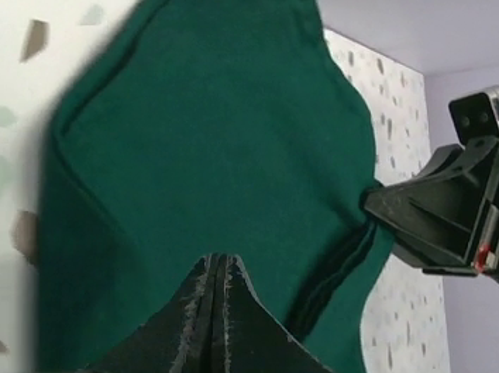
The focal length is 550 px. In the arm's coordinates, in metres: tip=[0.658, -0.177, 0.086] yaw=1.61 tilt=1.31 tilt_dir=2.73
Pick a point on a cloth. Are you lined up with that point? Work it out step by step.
Cloth: at (216, 134)
Where the gripper would land if lowered straight down: (43, 266)
Gap right in the image ~ 0.101 m
Gap up in the image ~ 0.071 m
Image right, in the arm's axes = (cos(yaw), sin(yaw)) = (cos(1.61), sin(1.61)) = (-0.039, 0.999)
Image up, in the arm's axes = (-sin(yaw), cos(yaw)) = (-0.999, -0.039)
Move = gap right * image right + gap up * image up = 0.101 * (-0.039, 0.999) + 0.071 * (-0.999, -0.039) = (-0.075, 0.098) m
Target = tip + move = (0.658, -0.177) + (-0.075, 0.098) = (0.583, -0.079) m
Length of the move = sqrt((-0.075)**2 + 0.098**2) = 0.123 m
Lined up (within 0.02 m)? 0.123 >= 0.02, so no
